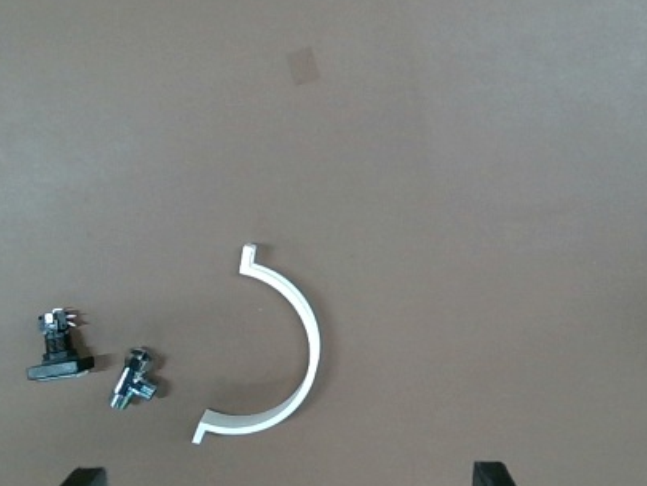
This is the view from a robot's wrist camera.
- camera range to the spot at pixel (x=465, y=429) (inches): 23
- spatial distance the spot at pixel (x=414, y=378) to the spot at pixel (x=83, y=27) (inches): 17
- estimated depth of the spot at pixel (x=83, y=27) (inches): 22
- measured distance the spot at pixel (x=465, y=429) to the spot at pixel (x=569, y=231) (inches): 8
